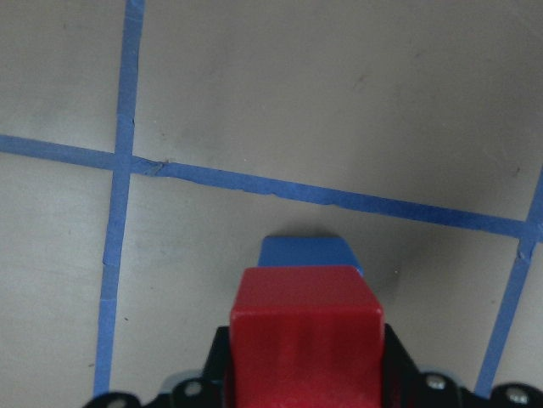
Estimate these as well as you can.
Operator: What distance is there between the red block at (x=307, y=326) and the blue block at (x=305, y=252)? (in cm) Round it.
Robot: 8 centimeters.
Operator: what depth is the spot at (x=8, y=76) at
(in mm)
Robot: 215 millimeters.
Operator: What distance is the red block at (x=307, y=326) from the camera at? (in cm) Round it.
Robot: 13 centimeters.
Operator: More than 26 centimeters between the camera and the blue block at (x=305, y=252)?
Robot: No.
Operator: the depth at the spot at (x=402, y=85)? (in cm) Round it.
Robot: 21 centimeters.
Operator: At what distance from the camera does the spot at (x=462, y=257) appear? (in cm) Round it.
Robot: 23 centimeters.
